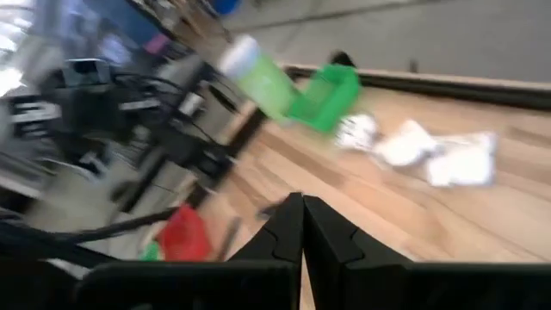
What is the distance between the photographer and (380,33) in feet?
7.341

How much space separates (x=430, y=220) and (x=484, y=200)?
68 mm

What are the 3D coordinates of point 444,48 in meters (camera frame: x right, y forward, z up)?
(1.050, 1.725, 0.670)

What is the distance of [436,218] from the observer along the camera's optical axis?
0.373 metres

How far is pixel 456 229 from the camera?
34.9 cm

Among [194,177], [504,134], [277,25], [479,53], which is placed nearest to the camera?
[504,134]

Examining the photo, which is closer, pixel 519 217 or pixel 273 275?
pixel 273 275

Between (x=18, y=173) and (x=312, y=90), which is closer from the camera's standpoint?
(x=312, y=90)

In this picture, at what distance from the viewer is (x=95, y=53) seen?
3.808 ft

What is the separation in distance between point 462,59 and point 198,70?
147.5 centimetres

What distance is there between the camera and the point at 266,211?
600 mm

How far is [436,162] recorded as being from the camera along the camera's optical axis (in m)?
0.401

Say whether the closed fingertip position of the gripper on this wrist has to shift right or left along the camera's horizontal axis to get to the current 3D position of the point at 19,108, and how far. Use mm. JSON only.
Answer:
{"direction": "left", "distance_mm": 342}

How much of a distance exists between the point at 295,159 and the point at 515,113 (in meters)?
0.385

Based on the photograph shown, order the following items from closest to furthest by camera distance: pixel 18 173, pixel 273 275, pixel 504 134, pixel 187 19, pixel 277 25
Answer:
pixel 273 275 → pixel 504 134 → pixel 277 25 → pixel 18 173 → pixel 187 19

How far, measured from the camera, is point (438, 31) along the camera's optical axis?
184.2 cm

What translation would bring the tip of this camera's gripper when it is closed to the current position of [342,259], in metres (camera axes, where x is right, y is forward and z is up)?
(0.004, -0.048, -0.004)

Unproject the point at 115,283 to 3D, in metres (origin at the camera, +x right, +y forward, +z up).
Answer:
(-0.021, 0.036, -0.016)

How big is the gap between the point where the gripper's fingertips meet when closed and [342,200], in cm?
39.7

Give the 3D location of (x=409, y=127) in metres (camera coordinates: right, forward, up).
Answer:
(0.216, 0.452, 0.048)

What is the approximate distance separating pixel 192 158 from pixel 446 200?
0.595 metres

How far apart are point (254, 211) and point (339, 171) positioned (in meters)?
0.216

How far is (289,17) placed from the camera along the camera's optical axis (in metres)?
3.623

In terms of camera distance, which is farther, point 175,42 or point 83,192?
point 83,192

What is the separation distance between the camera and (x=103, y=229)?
2.278 feet

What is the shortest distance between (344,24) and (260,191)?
255.2 centimetres

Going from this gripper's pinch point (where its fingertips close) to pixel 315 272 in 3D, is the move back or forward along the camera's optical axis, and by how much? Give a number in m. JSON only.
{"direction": "back", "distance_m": 0.025}
